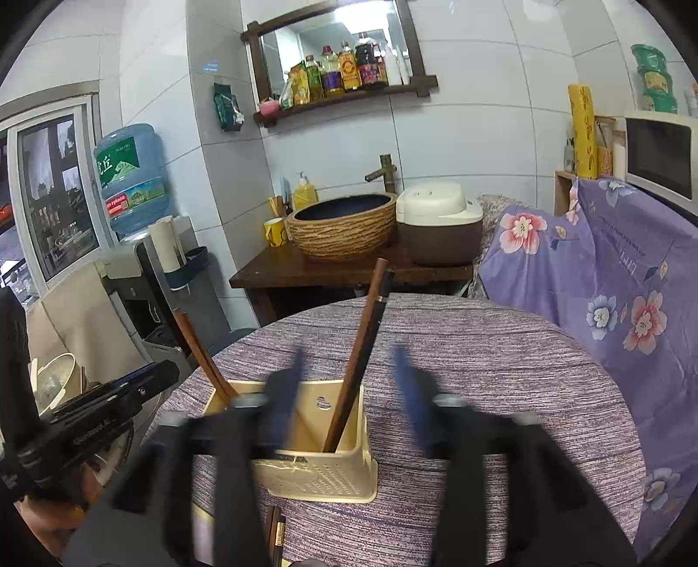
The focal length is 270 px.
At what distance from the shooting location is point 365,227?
29.51 inches

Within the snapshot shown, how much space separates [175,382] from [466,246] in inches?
25.77

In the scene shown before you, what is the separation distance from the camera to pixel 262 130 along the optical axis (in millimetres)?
1040

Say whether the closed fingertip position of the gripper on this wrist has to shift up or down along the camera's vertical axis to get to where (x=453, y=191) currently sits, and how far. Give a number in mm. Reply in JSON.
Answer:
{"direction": "up", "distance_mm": 274}

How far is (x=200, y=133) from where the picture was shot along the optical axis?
70.8 cm

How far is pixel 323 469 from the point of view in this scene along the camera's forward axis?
0.17 meters

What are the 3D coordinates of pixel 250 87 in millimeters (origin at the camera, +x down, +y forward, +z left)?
(-887, 926, 453)

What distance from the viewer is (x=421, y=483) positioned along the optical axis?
0.23m

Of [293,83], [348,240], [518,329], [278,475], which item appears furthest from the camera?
[293,83]

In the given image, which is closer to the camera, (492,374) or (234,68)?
(492,374)

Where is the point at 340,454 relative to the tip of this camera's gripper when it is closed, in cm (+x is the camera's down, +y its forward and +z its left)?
(7.8, 2.3, 0.8)

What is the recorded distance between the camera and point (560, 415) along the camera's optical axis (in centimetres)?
24.2

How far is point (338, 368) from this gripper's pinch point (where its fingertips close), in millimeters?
321

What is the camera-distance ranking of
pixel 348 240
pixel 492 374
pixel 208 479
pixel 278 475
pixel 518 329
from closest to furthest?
pixel 278 475 → pixel 208 479 → pixel 492 374 → pixel 518 329 → pixel 348 240

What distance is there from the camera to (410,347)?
44.2 cm

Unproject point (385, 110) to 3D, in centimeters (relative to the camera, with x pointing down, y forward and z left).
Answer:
(-67.8, 90.1, -14.2)

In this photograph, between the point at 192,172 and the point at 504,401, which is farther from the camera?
the point at 192,172

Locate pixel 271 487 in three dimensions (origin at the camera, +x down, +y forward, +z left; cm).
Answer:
(23.6, 23.0, 9.0)

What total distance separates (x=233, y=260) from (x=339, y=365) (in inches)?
26.53

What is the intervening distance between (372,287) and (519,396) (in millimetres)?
289

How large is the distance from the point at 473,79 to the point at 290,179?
2.983 ft

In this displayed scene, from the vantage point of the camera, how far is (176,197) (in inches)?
33.16

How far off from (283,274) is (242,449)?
79.2cm

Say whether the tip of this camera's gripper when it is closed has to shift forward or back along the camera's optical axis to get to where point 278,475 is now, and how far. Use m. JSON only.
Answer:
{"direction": "forward", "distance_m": 0.059}

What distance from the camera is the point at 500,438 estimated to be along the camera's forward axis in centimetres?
6.0

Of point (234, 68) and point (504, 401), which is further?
point (234, 68)

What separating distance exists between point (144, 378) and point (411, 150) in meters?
1.09
